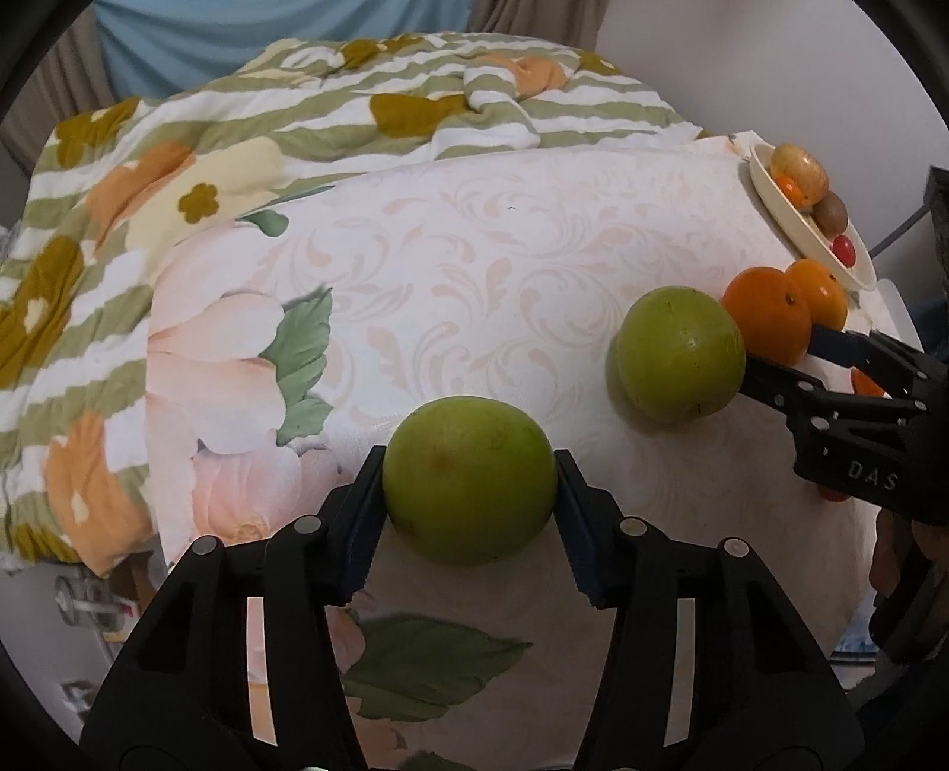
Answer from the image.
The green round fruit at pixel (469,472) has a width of 46mm.
